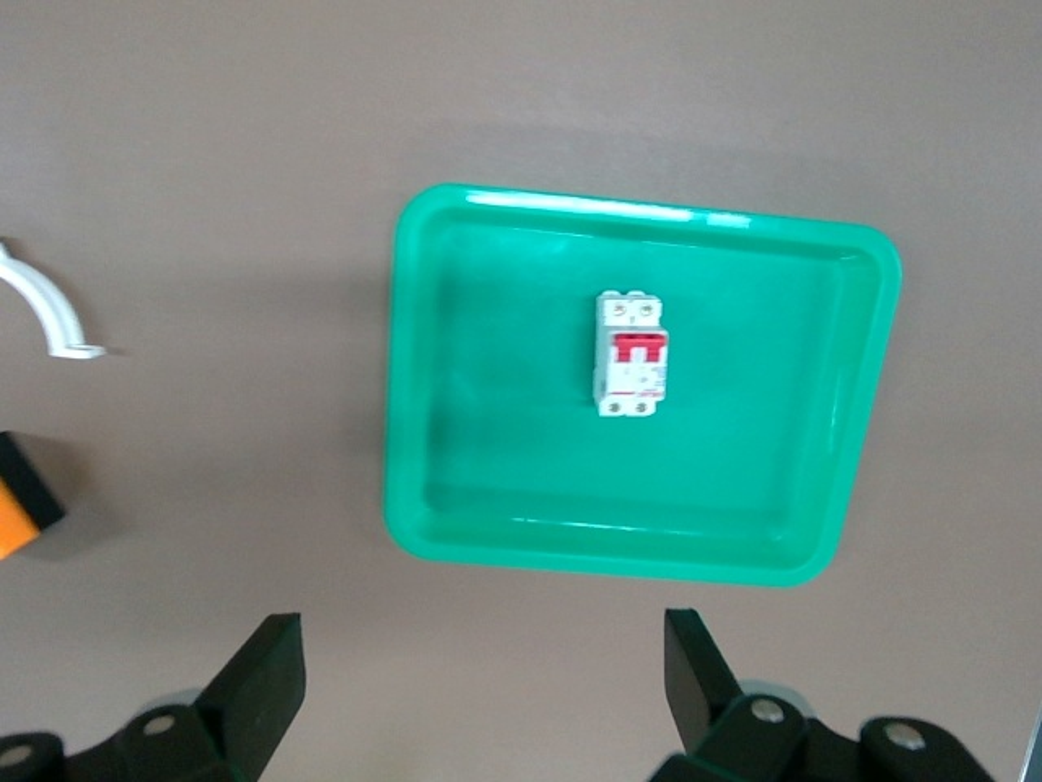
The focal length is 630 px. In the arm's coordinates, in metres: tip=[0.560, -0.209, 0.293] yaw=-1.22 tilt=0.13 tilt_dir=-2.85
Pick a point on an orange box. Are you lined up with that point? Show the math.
Orange box: pixel (25, 510)
Spot straight below the gripper: (508, 374)
Offset right in the picture ≈ -0.347 m
Offset up in the picture ≈ -0.089 m
Picture right, in the arm's axes = (cos(yaw), sin(yaw)) = (cos(-1.22), sin(-1.22)) = (0.344, -0.939)
Picture up, in the arm's axes = (-sin(yaw), cos(yaw)) = (0.939, 0.344)
Move = offset right * picture right + offset up * picture up = -0.347 * (0.344, -0.939) + (-0.089) * (0.939, 0.344) = (-0.203, 0.295) m
Target = tip + move = (0.560, -0.209) + (-0.203, 0.295) = (0.357, 0.086) m
Distance to move = sqrt((-0.203)^2 + 0.295^2) = 0.358 m
Lined up (within 0.02 m)? 0.358 >= 0.02, so no
